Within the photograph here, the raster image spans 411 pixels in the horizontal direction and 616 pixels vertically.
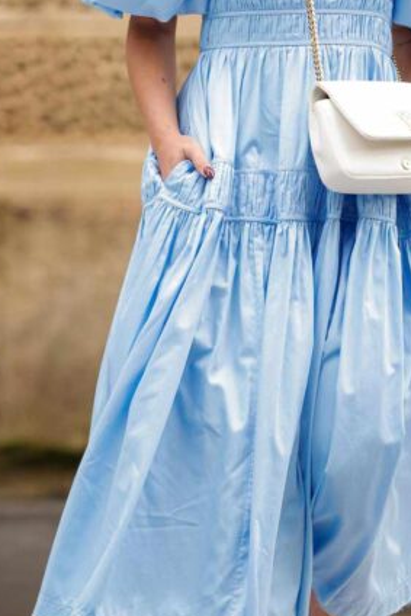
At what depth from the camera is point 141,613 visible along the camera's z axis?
896 cm

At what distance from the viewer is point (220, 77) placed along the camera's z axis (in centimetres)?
932

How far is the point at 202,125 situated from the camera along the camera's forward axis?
9.33 metres

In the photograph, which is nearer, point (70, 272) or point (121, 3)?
point (121, 3)

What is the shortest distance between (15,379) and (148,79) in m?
7.77

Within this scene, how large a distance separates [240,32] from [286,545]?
37.3 inches

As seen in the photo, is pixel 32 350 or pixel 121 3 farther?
pixel 32 350

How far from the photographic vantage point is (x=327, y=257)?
30.1 ft

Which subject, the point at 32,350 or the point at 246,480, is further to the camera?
the point at 32,350

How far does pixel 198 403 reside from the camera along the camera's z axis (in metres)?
9.09

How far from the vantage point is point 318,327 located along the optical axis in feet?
29.9

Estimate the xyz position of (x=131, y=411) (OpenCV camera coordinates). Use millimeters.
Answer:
(-128, 179, 9088)

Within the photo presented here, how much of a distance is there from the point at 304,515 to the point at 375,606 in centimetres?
21

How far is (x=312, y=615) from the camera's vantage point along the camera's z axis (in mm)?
9421

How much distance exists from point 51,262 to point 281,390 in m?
8.05

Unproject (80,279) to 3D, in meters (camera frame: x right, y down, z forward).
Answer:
(-0.40, -0.09, 17.04)

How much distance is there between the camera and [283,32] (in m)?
9.30

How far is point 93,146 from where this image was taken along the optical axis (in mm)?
17245

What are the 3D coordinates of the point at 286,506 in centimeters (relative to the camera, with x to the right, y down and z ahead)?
(14, 34, 904)

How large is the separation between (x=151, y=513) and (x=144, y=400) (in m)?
0.20

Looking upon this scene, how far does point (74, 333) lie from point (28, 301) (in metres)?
0.19
